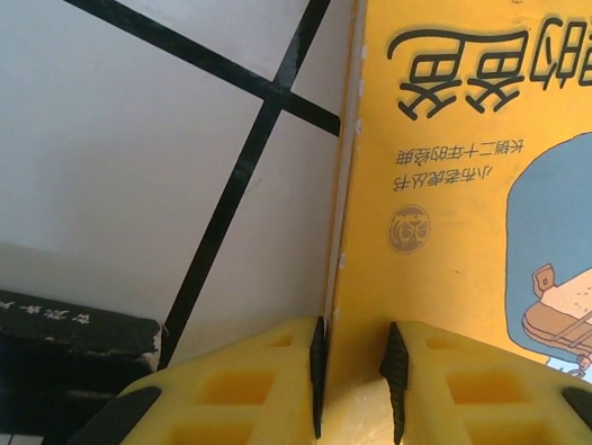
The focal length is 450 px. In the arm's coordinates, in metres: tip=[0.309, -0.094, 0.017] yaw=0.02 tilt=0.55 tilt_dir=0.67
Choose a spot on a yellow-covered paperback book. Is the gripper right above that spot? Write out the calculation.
Yellow-covered paperback book: at (528, 193)
Spot straight below the gripper: (361, 340)
Gap right in the picture ≈ 0.037 m
Gap up in the picture ≈ 0.029 m
Picture right, in the arm's axes = (cos(yaw), sin(yaw)) = (cos(0.02), sin(0.02)) = (1.000, 0.020)
Picture up, in the arm's axes = (-sin(yaw), cos(yaw)) = (-0.020, 1.000)
Move = gap right × picture right + gap up × picture up = 0.037 × (1.000, 0.020) + 0.029 × (-0.020, 1.000) = (0.036, 0.030) m
Goal = tip + move = (0.309, -0.094) + (0.036, 0.030) = (0.345, -0.064) m
Distance to move = √(0.036² + 0.030²) = 0.047 m
Lined up (within 0.02 m)? 0.047 ≥ 0.02, so no
